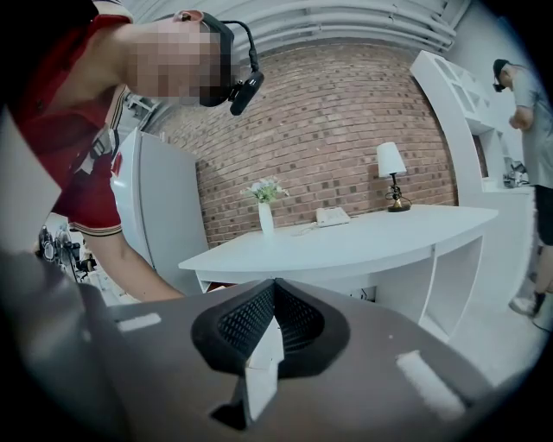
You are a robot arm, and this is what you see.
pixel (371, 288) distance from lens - 68.5 cm
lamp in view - yes
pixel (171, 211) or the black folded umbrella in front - no black folded umbrella in view
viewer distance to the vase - 76.8 cm
